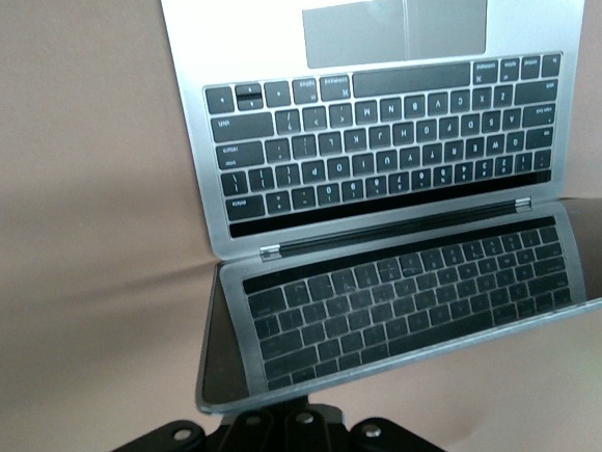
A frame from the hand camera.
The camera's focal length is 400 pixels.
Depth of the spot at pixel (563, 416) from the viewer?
About 17.6 in
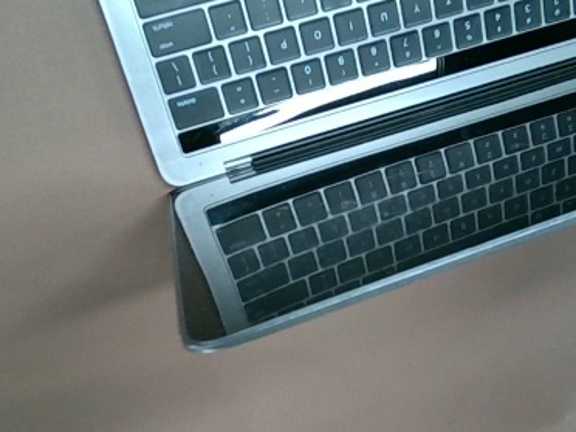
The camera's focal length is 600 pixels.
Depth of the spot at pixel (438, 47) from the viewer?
About 13.3 in
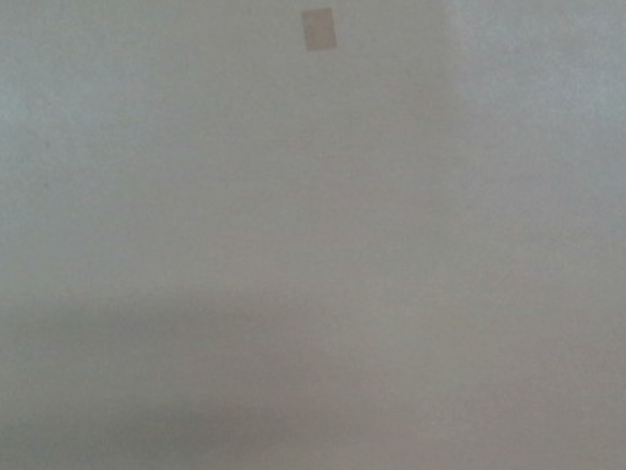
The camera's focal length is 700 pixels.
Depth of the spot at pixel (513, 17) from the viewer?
About 21.2 in
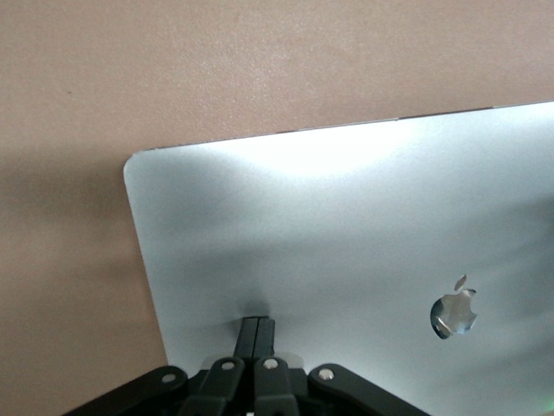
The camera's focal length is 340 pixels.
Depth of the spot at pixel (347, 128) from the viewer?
About 6.1 in
